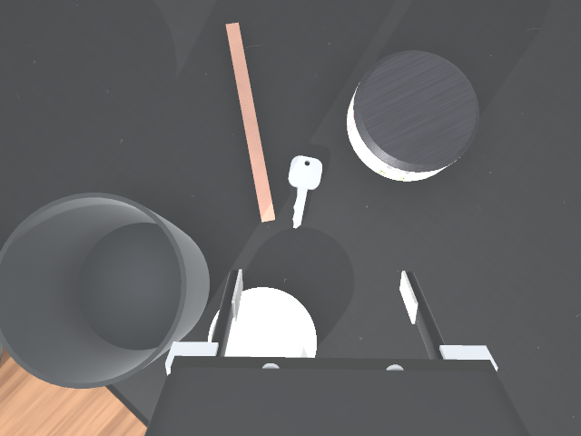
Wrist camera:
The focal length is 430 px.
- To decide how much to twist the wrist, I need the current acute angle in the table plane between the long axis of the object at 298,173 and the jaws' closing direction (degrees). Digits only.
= 80
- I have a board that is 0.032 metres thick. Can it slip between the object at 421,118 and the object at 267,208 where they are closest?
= Yes
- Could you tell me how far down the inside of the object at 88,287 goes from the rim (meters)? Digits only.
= 0.083
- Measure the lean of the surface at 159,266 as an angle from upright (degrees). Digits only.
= 90
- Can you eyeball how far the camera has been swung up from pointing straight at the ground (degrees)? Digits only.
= 8
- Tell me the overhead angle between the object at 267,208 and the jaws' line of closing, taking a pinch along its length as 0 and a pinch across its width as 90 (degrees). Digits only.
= 79
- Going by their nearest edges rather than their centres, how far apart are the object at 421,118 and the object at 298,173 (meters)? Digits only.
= 0.025
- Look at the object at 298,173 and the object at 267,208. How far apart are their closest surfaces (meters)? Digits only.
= 0.012
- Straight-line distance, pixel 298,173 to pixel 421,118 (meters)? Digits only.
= 0.091
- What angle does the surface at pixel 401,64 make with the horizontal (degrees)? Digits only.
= 0
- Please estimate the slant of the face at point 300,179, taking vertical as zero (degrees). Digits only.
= 90
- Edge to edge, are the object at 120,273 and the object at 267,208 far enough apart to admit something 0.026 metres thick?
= Yes
